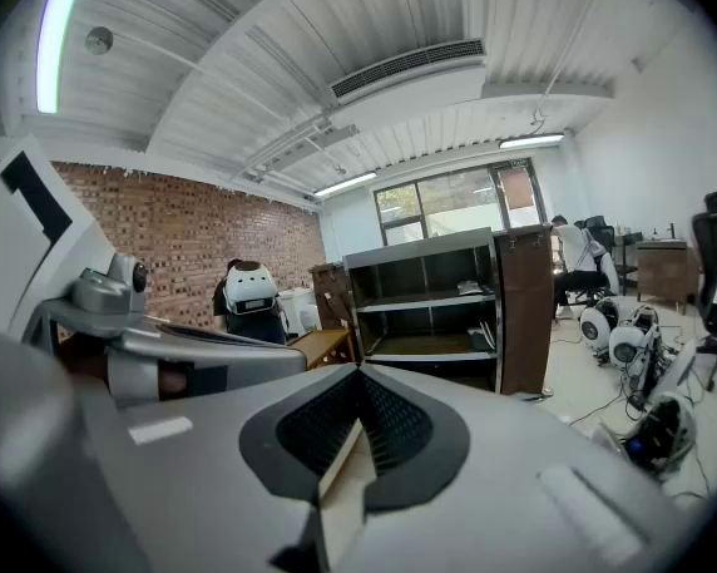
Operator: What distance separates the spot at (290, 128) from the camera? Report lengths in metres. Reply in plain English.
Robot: I'd say 1.86 m.
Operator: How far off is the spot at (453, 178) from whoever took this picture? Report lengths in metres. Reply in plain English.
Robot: About 3.35 m.
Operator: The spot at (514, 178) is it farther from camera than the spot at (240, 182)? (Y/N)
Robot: Y
